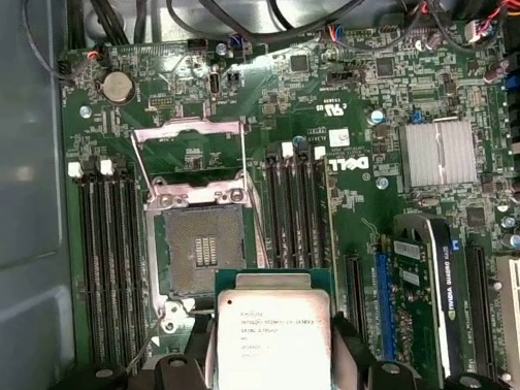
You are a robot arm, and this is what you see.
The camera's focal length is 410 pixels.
- true width of the silver heatsink seen at (439, 152) (cm): 4.4
- the silver heatsink seen at (439, 152) range from camera (cm): 26.5
- lens-to-cpu cover seen at (187, 145) distance (cm): 27.4
- real distance the silver heatsink seen at (439, 152) to the cpu cover seen at (187, 145) (cm): 16.5
